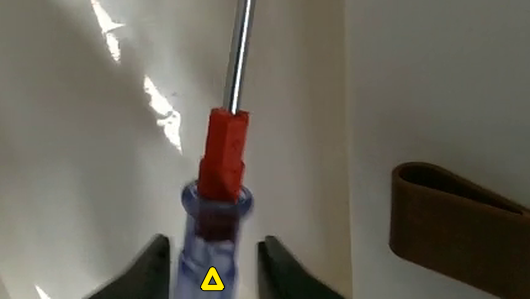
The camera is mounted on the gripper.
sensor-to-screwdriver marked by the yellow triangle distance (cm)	12.2
